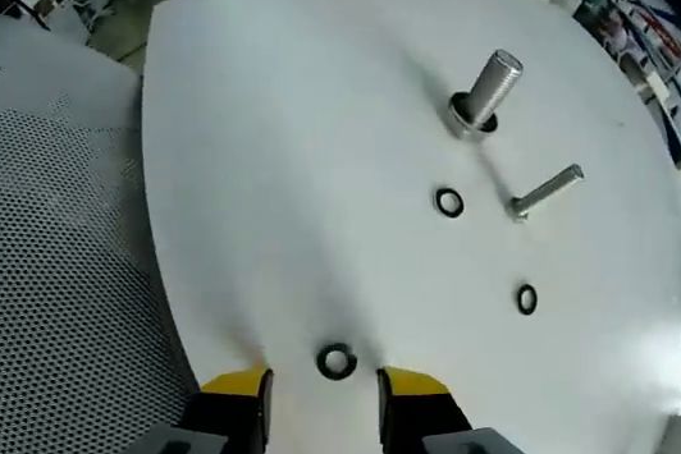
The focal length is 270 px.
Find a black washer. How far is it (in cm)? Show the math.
Pixel: (336, 362)
Endpoints: (322, 375), (350, 347)
Apparent size = √((350 - 322)² + (375 - 347)²) = 40 px
Actual size ≈ 1.9 cm
Depth = focal length × actual size / apparent size = 270 × 1.9 / 40 = 12.8 cm
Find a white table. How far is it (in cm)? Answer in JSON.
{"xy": [293, 136], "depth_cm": 15.0}
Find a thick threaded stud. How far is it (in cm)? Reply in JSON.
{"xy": [485, 93], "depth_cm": 11.1}
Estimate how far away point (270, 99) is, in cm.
15.7
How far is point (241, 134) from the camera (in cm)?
15.1
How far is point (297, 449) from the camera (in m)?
0.11
